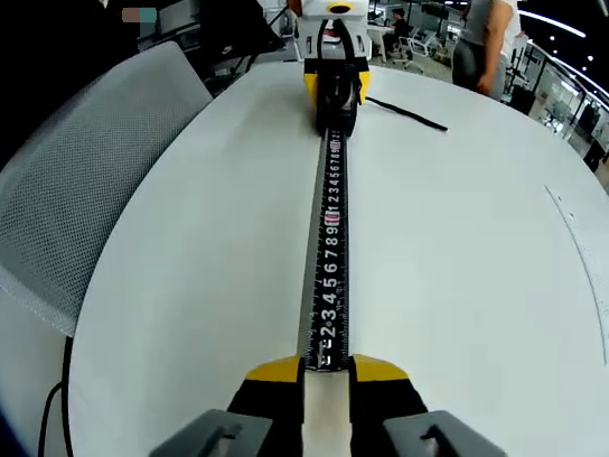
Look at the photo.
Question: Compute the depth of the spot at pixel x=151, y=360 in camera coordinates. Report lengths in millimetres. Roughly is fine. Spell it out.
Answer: One hundred twenty-two millimetres

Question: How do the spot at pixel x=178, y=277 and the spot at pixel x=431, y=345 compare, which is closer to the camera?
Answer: The spot at pixel x=431, y=345

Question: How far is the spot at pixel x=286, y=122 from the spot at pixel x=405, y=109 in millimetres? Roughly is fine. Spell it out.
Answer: One hundred ninety-eight millimetres

